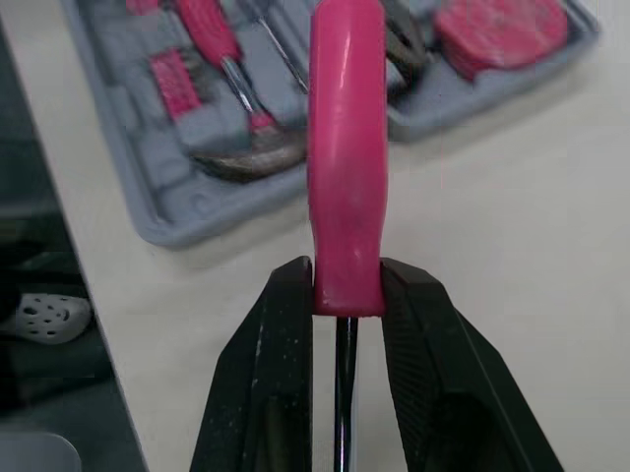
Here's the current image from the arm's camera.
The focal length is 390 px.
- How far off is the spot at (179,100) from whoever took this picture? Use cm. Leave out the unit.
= 19.5
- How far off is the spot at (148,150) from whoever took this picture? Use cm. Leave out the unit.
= 19.6
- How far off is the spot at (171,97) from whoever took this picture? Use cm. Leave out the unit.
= 19.7
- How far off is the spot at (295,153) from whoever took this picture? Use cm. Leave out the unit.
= 17.8
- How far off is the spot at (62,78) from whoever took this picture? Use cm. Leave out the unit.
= 23.5
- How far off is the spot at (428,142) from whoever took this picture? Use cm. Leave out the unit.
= 19.7
